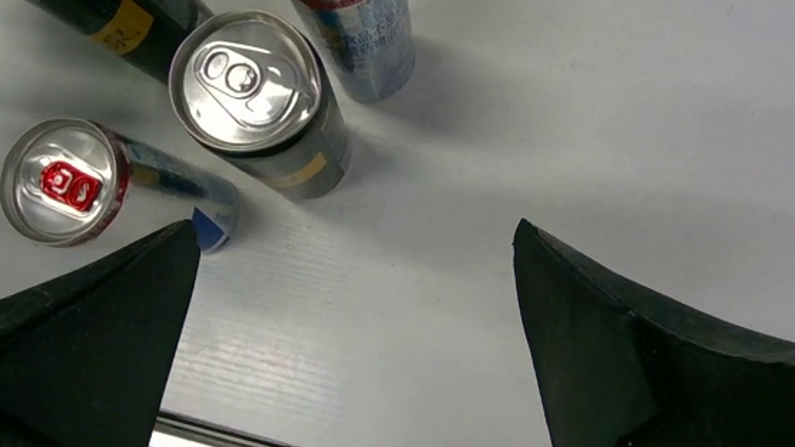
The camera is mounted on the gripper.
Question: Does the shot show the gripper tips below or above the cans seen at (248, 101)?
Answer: below

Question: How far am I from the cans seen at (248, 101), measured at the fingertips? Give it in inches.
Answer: 3.0 in

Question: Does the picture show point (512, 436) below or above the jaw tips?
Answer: below

